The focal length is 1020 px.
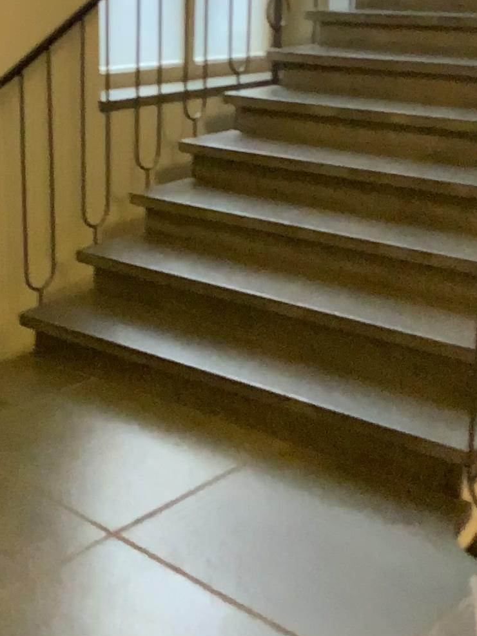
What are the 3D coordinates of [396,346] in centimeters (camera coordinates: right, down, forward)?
(48, 8, 319)

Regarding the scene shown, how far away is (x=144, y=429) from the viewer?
122 inches

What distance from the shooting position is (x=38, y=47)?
3.55 metres

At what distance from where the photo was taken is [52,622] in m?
2.20

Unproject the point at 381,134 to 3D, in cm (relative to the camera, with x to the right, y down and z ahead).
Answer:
(56, -72, 400)

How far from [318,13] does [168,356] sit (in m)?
2.21

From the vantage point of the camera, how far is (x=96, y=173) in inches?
156

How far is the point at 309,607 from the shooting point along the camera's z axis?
7.57 feet

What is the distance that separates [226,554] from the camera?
248 cm

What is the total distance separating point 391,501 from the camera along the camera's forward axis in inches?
109

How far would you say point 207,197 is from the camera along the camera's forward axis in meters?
3.90

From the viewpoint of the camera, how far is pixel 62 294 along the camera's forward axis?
12.1ft

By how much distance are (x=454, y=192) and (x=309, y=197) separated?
20.9 inches

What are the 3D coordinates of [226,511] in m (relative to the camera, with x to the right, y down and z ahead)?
(-0.03, 0.49, 2.67)
